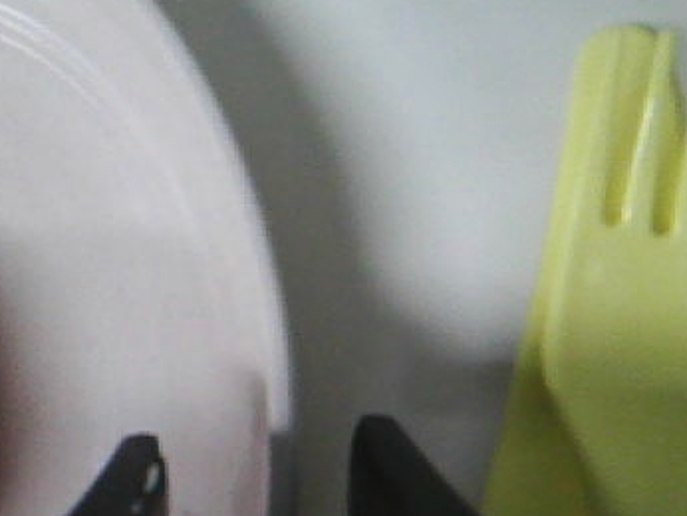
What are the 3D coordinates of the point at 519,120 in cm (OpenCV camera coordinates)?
(2.5, -2.0, 14.3)

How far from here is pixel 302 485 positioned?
0.15 meters

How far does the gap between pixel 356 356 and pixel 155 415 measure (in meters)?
0.04

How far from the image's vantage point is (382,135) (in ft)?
0.49

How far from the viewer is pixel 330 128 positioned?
0.499 feet

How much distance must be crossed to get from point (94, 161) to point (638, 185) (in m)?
0.09

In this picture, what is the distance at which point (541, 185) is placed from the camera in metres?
0.14

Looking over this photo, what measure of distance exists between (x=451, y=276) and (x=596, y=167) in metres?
0.03

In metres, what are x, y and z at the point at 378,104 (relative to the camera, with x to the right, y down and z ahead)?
(0.005, -0.024, 0.150)

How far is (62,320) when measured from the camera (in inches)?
6.38

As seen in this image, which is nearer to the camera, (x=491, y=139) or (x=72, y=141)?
(x=491, y=139)

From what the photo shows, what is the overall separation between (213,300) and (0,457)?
0.05 metres

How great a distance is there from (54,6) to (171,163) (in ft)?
0.13

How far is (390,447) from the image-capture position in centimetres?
10.6

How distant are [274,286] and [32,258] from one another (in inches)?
1.81

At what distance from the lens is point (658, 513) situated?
0.396 ft

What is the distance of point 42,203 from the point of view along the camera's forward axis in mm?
166

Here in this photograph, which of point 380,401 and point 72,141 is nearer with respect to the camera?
point 380,401

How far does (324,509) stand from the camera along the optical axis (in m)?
0.14

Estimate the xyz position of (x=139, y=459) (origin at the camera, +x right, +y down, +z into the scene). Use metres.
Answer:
(-0.021, 0.021, 0.102)
